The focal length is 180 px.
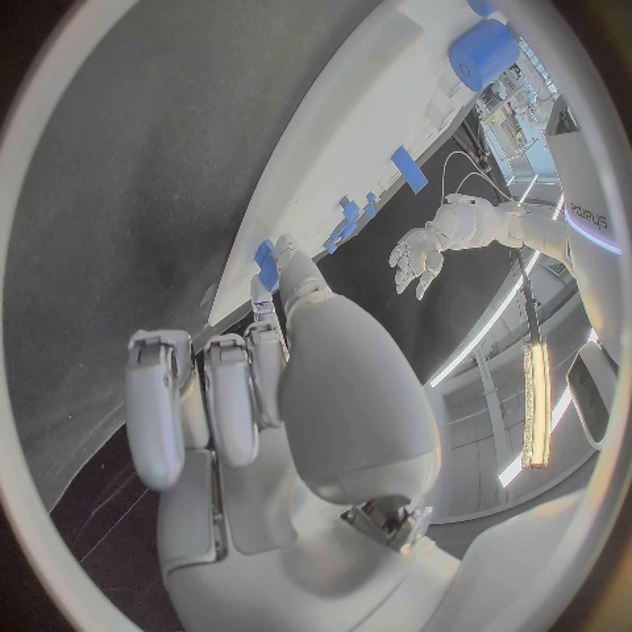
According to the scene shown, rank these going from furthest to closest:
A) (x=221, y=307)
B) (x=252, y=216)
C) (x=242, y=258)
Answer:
(x=221, y=307) > (x=242, y=258) > (x=252, y=216)

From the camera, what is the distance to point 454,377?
2.298m

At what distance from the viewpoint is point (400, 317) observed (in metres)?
1.117

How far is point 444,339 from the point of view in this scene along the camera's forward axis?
1104 mm

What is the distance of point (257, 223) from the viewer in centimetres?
9.1

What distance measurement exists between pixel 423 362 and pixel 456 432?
6.274ft

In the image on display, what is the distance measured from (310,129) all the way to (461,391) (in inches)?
133.39

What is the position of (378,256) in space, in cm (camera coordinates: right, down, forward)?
(42.2, -29.2, 102.3)

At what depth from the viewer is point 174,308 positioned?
0.094 m

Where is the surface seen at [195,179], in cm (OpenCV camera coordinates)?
(-3.9, -3.7, 4.7)

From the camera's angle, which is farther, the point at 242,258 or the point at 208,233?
the point at 242,258

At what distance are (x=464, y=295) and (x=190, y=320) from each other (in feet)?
4.853

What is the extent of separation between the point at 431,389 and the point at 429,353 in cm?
141.2

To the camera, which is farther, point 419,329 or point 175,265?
point 419,329

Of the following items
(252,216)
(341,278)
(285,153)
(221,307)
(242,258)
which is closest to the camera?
(285,153)

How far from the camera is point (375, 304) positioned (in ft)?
3.678

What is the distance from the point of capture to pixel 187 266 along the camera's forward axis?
79mm

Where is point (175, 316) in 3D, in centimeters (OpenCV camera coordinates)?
(-9.2, 0.1, 10.1)

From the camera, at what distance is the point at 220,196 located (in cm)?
6.3

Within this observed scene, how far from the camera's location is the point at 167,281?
72mm

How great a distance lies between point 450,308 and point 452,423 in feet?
6.724

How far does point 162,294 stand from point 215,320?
0.094 m

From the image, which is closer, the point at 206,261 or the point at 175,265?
the point at 175,265
